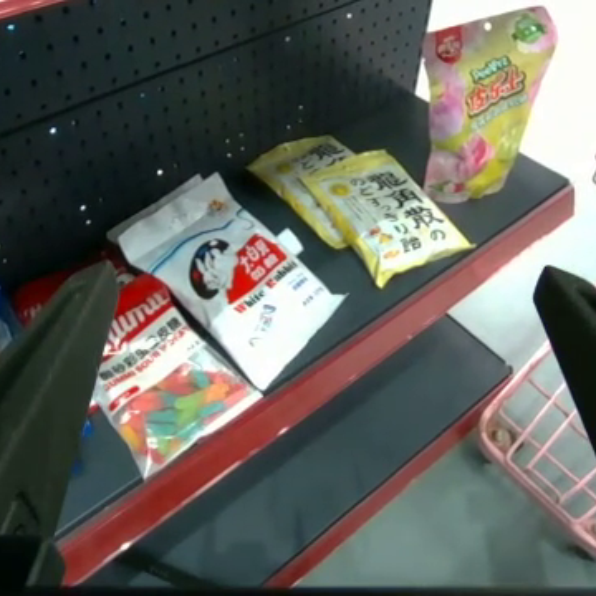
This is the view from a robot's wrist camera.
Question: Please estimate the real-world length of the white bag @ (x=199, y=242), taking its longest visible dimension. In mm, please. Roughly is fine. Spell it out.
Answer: two hundred eight millimetres

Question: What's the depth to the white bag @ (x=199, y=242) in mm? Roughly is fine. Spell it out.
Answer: five hundred fifty-six millimetres

